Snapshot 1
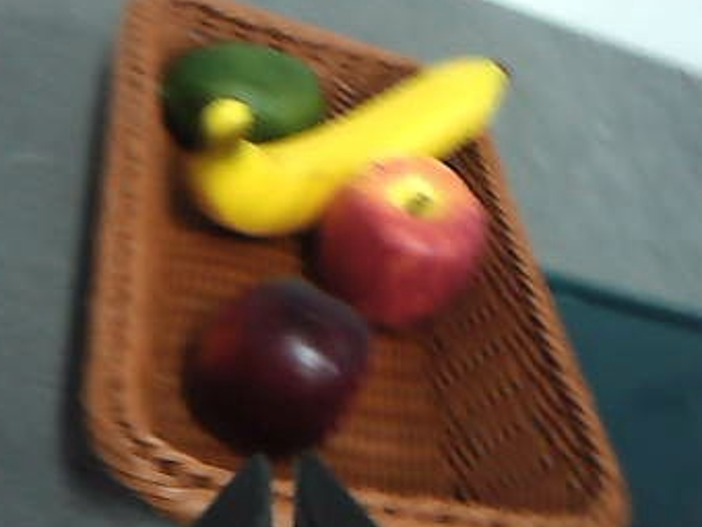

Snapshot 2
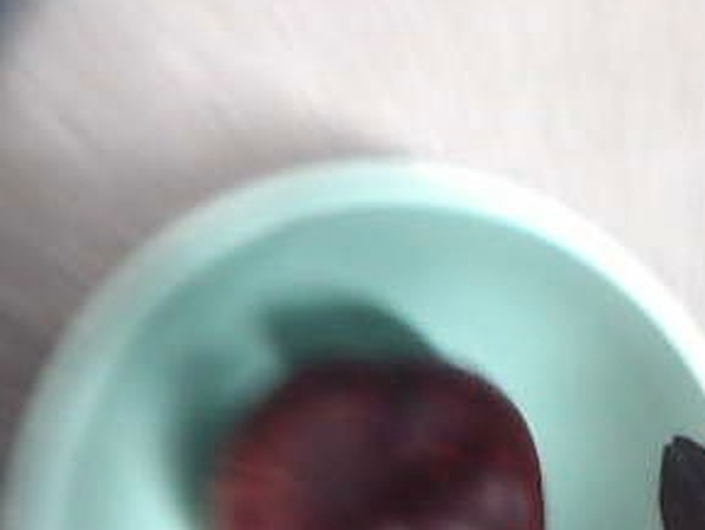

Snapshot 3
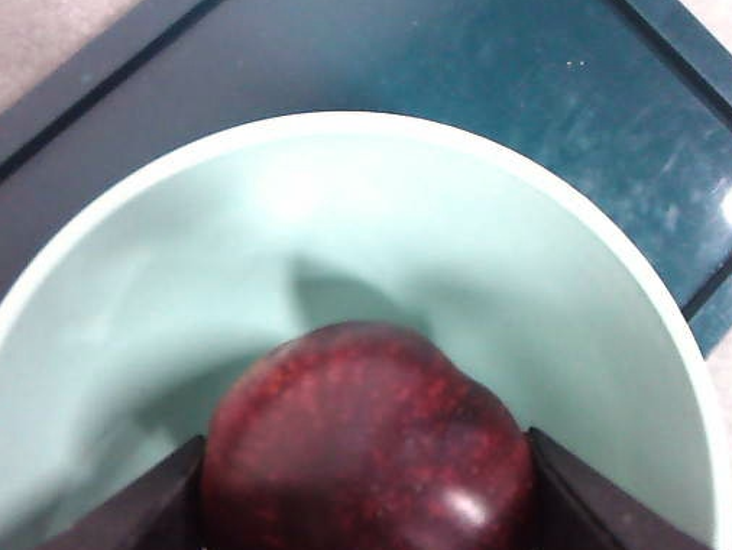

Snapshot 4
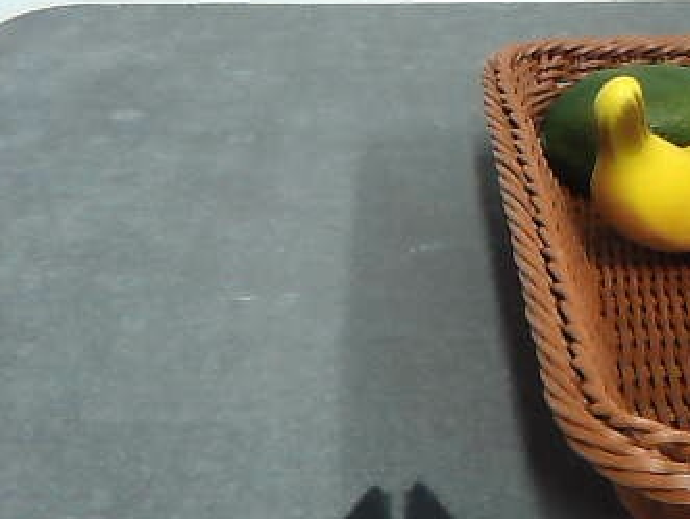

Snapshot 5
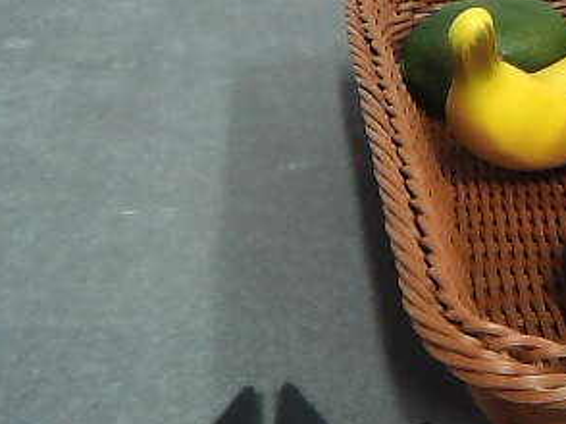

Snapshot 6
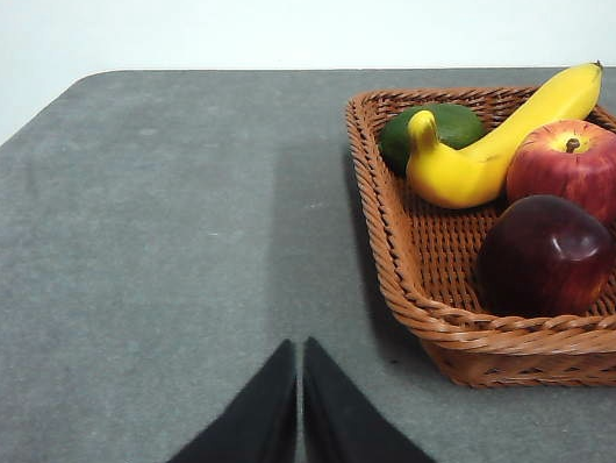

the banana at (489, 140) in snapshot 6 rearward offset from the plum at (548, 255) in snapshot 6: 12.4 cm
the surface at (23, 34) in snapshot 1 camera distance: 48.1 cm
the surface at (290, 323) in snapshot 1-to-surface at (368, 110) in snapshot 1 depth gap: 12.9 cm
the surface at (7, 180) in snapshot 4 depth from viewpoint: 47.4 cm
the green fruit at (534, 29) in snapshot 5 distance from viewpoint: 39.7 cm
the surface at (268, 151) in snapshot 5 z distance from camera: 41.9 cm
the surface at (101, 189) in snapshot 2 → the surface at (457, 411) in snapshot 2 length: 10.1 cm
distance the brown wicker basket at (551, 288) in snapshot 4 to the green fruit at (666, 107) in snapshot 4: 16.0 cm
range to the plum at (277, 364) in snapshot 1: 31.7 cm
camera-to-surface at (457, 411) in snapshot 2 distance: 19.1 cm
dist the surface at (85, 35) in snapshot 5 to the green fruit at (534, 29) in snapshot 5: 27.7 cm
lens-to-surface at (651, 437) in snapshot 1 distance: 47.5 cm
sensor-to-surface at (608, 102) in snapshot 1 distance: 75.1 cm
